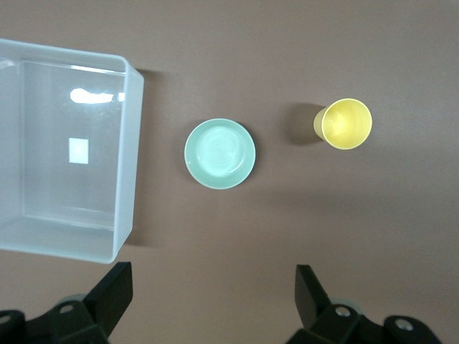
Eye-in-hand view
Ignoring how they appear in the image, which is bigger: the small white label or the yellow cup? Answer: the yellow cup
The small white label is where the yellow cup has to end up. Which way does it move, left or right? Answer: left
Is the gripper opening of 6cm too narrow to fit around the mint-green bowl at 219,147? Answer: yes
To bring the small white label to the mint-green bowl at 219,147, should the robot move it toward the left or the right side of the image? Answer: right
